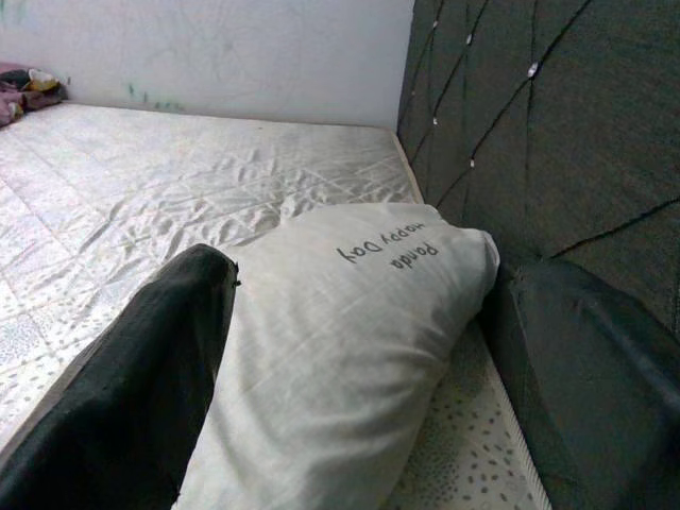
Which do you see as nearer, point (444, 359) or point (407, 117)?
point (444, 359)

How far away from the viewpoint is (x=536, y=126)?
51.6 centimetres

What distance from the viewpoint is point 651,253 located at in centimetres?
33.6

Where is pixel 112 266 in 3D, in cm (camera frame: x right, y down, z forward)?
(-37.4, 2.5, 70.7)

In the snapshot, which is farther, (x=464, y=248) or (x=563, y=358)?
(x=464, y=248)

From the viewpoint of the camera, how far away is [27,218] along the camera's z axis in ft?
2.62

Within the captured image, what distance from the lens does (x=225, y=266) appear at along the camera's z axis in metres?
0.09

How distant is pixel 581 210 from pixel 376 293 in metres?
0.22

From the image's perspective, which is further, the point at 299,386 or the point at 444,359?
the point at 444,359

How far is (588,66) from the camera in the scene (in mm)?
428

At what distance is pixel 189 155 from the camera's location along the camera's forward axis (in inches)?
42.77

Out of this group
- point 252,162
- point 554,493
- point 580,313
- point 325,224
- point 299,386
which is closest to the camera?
point 580,313

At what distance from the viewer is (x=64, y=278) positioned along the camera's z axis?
2.204 ft

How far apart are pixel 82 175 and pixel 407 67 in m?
0.89

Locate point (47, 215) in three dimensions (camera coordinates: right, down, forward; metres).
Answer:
(-0.554, -0.068, 0.816)

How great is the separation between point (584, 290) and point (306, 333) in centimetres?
33.2

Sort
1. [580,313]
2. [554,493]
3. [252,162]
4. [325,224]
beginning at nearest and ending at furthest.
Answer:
[580,313], [554,493], [325,224], [252,162]

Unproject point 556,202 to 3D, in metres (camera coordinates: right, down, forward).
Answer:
(0.234, -0.053, 0.469)

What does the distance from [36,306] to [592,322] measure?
0.73m

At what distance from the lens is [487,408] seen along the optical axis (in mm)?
531

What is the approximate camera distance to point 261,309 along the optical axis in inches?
16.20

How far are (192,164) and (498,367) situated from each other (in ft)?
2.72

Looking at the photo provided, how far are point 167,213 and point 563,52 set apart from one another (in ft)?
2.36
